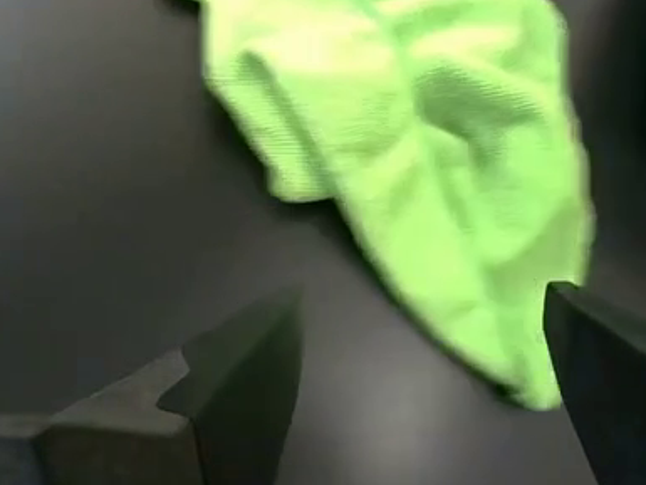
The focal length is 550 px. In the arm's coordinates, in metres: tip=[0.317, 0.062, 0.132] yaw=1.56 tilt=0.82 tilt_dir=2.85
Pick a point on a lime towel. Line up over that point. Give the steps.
Lime towel: at (385, 71)
Going straight down, the gripper lands at: (309, 382)
Offset right in the picture ≈ 0.019 m
Offset up in the picture ≈ 0.131 m
Picture right, in the arm's axes = (cos(yaw), sin(yaw)) = (cos(1.56), sin(1.56)) = (0.011, 1.000)
Picture up, in the arm's axes = (-sin(yaw), cos(yaw)) = (-1.000, 0.011)
Move = offset right × picture right + offset up × picture up = 0.019 × (0.011, 1.000) + 0.131 × (-1.000, 0.011) = (-0.131, 0.020) m
New position = tip + move = (0.317, 0.062) + (-0.131, 0.020) = (0.186, 0.082) m
Length of the move = √((-0.131)² + 0.020²) = 0.133 m
Lined up before the move (within 0.02 m)? 0.133 ≥ 0.02, so no
